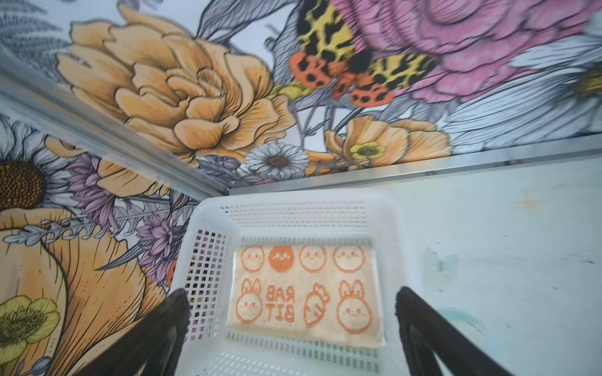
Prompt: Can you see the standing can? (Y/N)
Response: N

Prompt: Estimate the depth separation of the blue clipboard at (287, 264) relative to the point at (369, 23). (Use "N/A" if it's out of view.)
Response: N/A

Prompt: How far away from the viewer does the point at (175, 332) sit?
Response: I'd say 8.4 centimeters.

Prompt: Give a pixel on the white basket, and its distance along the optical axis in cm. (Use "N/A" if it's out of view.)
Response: (400, 254), 24.9 centimeters

